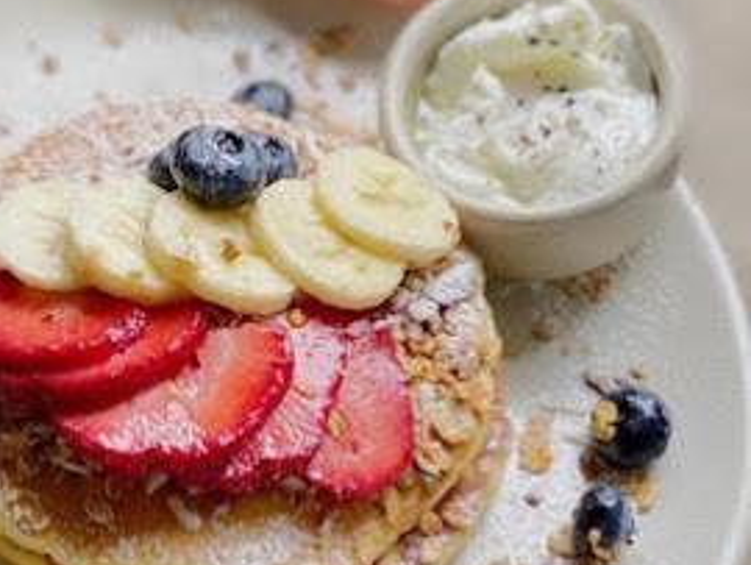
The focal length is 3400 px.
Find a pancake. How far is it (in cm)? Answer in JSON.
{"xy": [157, 513], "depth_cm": 70.9}
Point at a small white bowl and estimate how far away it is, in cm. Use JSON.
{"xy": [557, 224], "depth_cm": 75.0}
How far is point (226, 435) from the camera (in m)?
0.698
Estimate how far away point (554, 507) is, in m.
0.740
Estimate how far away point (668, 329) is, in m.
0.764
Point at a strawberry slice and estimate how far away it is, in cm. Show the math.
Location: (190, 407)
Edge pixels: (87, 455), (290, 354)
Size in pixels = sqrt((290 - 87)^2 + (455 - 354)^2) = 227 px
Real size ≈ 4.7 cm
Distance from the camera = focal length * real size / size in pixels = 3400 * 4.7 / 227 = 70.4 cm
